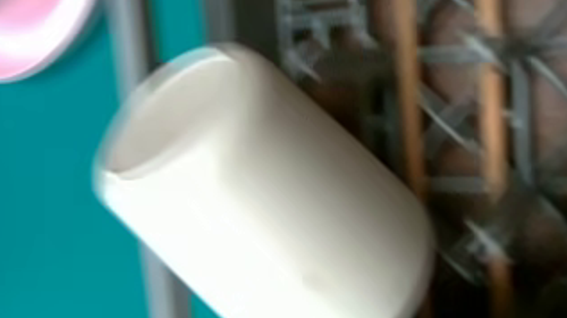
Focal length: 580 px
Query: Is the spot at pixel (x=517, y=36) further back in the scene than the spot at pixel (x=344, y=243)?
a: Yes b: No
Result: a
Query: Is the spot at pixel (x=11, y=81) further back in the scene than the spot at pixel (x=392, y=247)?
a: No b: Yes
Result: b
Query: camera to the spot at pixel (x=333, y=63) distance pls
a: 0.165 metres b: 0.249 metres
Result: b
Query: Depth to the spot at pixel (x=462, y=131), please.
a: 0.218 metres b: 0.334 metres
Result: a
